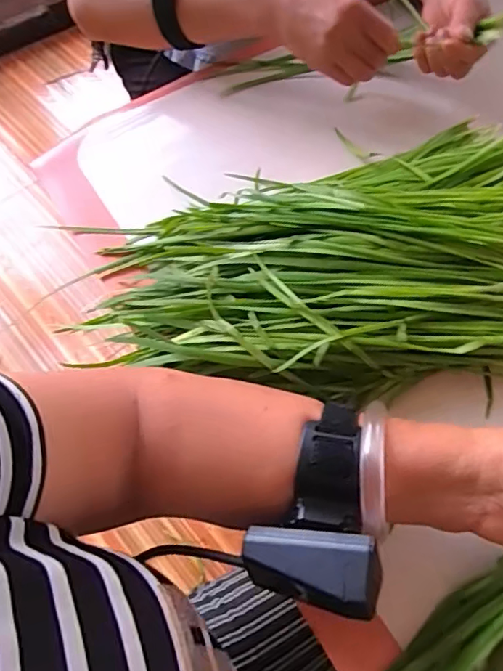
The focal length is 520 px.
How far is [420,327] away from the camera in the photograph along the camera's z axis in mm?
331

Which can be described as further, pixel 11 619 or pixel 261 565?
pixel 261 565

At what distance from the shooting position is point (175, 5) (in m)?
0.452

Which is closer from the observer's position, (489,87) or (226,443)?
(226,443)

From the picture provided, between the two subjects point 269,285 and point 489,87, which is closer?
point 269,285

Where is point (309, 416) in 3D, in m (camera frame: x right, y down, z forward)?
(0.036, 0.044, 0.300)

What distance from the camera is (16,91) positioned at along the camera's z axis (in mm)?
1602

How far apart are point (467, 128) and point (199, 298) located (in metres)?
0.289

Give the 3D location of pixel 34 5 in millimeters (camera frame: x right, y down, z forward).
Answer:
(-643, -1008, 1563)

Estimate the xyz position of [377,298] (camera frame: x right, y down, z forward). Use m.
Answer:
(0.088, -0.026, 0.343)

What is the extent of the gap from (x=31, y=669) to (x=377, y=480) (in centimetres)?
15.5

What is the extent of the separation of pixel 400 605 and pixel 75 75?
1683 mm

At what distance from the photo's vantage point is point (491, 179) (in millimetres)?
367

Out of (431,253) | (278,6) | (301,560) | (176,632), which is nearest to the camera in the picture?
(176,632)

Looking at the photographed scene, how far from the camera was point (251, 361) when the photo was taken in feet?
1.123

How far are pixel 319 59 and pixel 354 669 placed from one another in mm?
455

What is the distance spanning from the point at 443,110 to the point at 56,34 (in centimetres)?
157.3

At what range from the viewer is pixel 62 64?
5.347 feet

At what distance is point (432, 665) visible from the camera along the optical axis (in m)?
0.288

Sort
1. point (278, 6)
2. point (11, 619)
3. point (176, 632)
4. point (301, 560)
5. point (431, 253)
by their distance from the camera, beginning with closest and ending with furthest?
point (11, 619) → point (176, 632) → point (301, 560) → point (431, 253) → point (278, 6)

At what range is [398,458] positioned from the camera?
0.907 ft

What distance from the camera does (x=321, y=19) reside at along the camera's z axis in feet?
1.325

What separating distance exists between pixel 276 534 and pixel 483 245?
224 millimetres
